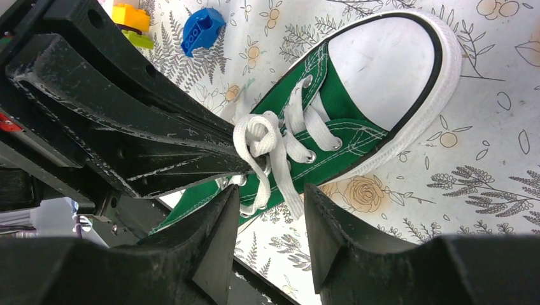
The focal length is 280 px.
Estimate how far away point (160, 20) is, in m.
0.332
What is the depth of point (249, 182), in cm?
18.7
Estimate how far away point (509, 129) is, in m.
0.152
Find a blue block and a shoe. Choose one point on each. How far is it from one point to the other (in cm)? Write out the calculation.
Blue block: at (205, 22), depth ~ 26.7 cm
Shoe: at (360, 95), depth ~ 15.5 cm
Gap across the image ~ 15.0 cm
Depth gap = 26.7 - 15.5 = 11.2 cm
Distance = sqrt(gap across the image**2 + depth gap**2) = sqrt(15.0**2 + 11.2**2) = 18.7 cm
